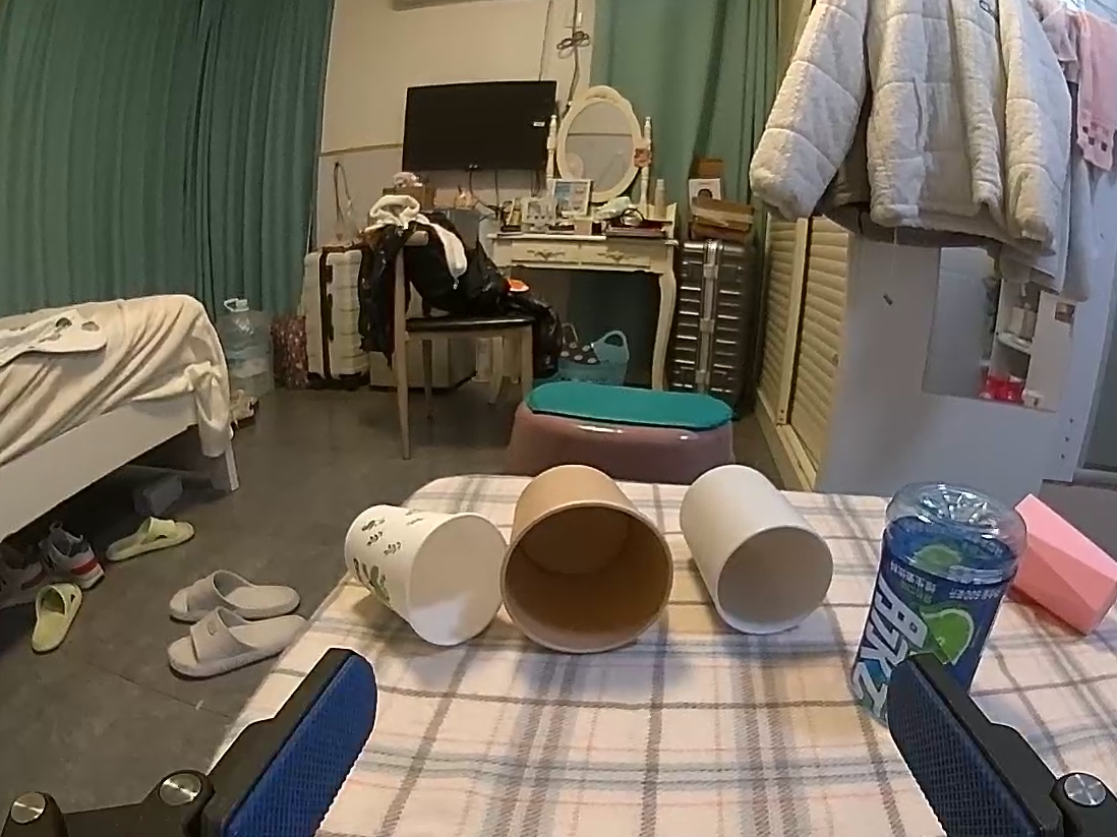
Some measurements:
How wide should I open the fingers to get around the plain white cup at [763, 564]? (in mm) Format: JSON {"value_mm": 66}
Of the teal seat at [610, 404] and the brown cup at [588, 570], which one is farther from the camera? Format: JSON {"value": "teal seat"}
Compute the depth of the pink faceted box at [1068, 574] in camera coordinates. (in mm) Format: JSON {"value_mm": 341}
